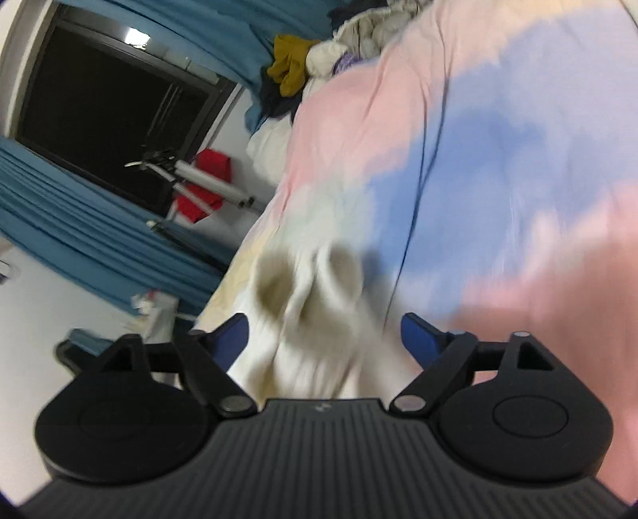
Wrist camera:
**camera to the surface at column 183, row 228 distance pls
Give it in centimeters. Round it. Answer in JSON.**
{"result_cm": 171}

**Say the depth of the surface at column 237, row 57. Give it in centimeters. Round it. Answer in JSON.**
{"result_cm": 116}

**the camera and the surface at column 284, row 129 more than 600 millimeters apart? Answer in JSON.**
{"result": true}

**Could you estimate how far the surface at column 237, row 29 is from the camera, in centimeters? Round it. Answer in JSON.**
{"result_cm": 109}

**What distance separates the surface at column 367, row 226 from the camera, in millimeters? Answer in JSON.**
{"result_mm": 308}

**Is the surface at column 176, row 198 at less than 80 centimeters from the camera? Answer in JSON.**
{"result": false}

